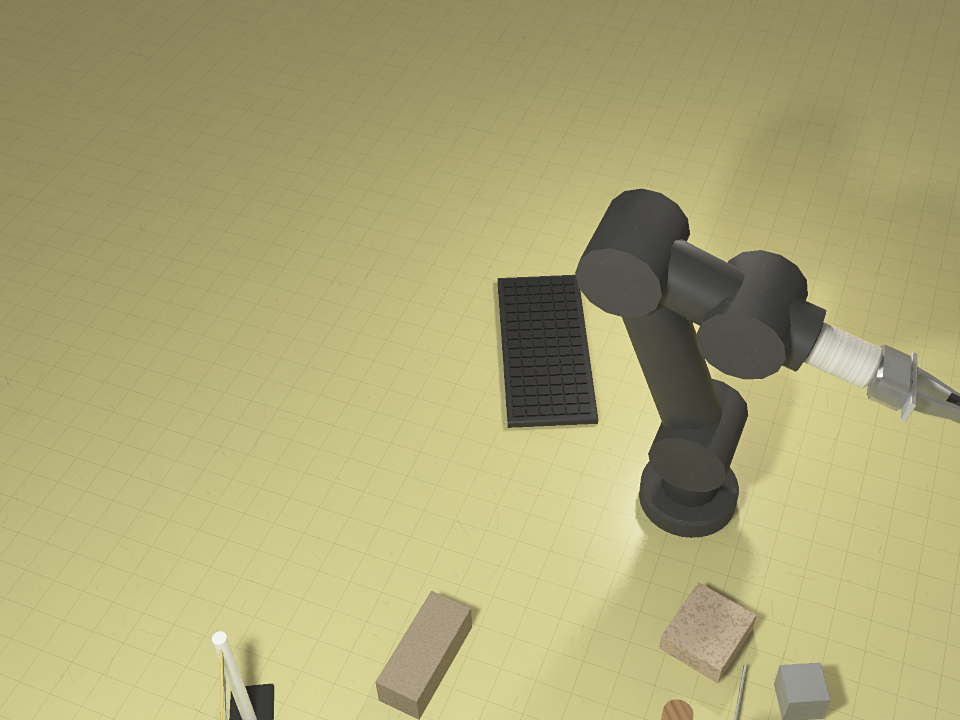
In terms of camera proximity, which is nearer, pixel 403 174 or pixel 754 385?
pixel 754 385

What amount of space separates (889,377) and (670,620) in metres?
0.426

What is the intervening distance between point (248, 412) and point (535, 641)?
55.7 centimetres

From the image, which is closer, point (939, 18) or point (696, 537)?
point (696, 537)

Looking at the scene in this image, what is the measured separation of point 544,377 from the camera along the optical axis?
1.736 meters

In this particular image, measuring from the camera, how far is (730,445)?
145.7 cm

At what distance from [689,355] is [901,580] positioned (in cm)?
43.1

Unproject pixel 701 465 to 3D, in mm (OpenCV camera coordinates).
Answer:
(273, 130, 1455)

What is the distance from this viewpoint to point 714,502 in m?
1.556

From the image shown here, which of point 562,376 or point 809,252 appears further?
point 809,252

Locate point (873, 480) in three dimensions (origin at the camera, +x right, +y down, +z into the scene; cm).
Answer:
(54.0, 16.5, 161.7)

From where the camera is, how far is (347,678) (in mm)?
1436

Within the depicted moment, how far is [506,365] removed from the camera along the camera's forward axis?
175.7cm

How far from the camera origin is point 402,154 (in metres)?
2.129

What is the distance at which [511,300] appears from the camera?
184.6 centimetres

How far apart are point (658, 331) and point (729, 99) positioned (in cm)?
101.7

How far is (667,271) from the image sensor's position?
4.225ft
